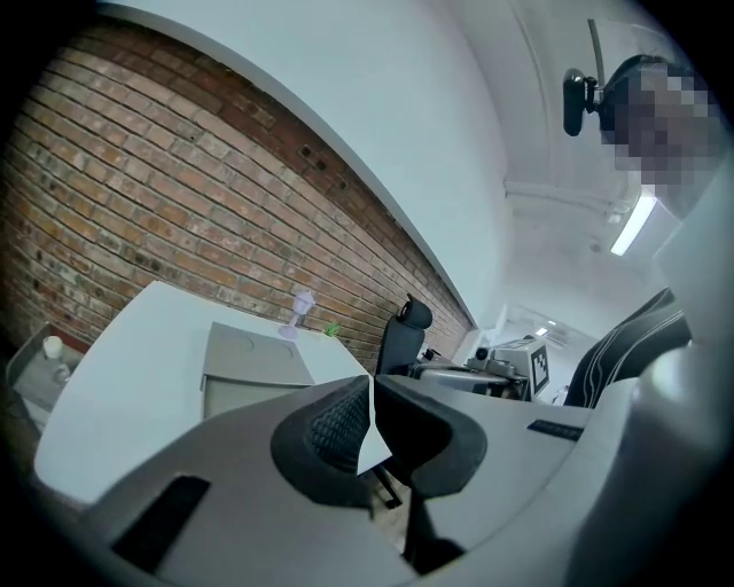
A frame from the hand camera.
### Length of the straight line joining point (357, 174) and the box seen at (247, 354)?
~69.2 cm

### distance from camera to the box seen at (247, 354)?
~32.2 cm

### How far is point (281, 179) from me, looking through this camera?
~48.9 cm

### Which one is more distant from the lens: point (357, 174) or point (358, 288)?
Point (358, 288)

